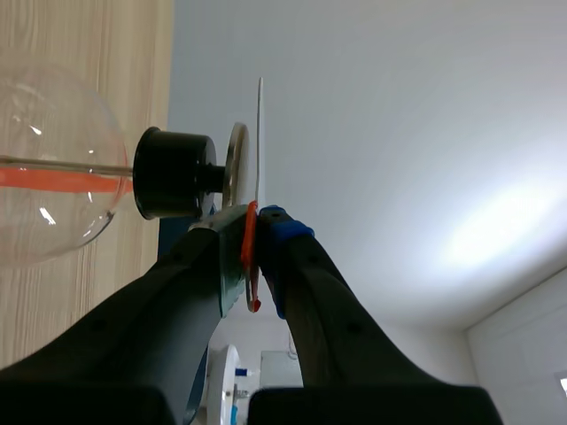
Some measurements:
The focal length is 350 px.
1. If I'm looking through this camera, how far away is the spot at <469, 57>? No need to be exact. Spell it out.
ninety-nine centimetres
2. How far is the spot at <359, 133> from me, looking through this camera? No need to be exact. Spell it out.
one hundred twenty-two centimetres
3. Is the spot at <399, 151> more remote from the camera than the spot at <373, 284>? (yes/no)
no
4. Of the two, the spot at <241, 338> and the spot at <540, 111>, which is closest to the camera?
the spot at <540, 111>
